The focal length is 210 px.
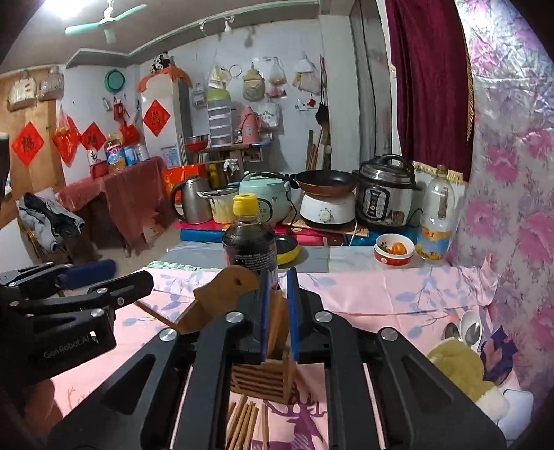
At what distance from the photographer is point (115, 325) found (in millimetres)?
340

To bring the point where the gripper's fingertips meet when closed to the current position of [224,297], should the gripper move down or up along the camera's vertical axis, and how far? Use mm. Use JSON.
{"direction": "down", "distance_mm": 60}

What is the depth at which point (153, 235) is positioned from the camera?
1.86m

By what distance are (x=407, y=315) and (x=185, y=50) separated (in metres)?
3.13

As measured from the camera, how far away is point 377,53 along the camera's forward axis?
4.861ft

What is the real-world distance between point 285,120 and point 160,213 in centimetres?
164.4

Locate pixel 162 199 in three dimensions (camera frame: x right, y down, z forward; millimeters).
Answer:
(-1165, -221, 1942)

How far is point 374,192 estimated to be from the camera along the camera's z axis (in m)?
0.72

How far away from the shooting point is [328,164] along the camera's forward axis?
213.2cm

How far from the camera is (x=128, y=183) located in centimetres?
144.3

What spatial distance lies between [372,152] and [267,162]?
1101mm

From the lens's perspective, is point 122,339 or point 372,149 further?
point 372,149

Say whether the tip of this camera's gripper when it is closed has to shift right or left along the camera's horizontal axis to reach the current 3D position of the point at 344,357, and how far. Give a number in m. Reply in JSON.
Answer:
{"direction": "right", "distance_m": 0.020}

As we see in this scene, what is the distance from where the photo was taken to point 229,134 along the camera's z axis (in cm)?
195.7

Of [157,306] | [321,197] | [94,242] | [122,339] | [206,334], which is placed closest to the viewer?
[206,334]

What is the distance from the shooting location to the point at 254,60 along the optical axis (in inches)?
72.98

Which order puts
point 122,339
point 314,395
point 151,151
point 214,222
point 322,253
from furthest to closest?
point 151,151 → point 214,222 → point 322,253 → point 122,339 → point 314,395

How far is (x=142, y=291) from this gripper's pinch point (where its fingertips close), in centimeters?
9.4

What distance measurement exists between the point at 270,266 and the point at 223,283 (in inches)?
2.63

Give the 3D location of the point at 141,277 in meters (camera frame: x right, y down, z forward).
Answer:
(-0.095, 0.039, 0.123)

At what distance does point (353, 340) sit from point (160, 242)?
2.10m

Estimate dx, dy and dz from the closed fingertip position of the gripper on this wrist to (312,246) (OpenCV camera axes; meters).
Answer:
(0.130, 0.056, 0.648)

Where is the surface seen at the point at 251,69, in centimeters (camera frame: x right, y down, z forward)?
(-28.7, -165.8, 189.3)

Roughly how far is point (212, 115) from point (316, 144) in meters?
1.12

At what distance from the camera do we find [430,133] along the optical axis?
0.61m

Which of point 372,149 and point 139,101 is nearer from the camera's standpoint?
point 372,149
